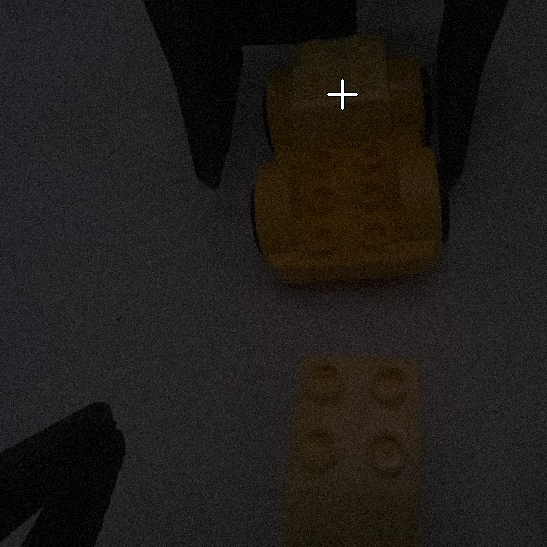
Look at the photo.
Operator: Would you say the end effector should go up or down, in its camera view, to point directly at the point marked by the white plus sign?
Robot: Up.
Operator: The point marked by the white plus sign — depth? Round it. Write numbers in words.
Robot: Fifteen centimetres.
